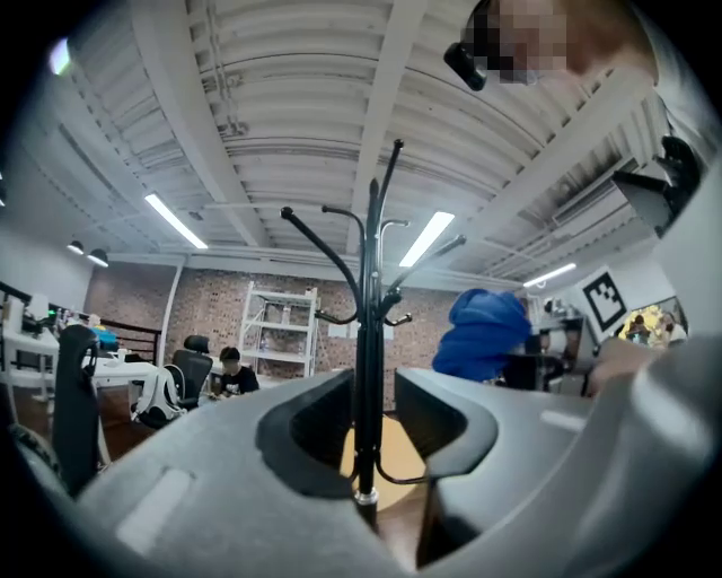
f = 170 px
What distance separates the cloth @ 478,333 from the camera? Use a full sentence. Don't guess: give "missing" if it isn't shown. The range from the camera to the cloth @ 478,333 is 0.4 ft.
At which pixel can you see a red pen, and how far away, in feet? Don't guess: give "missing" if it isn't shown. missing
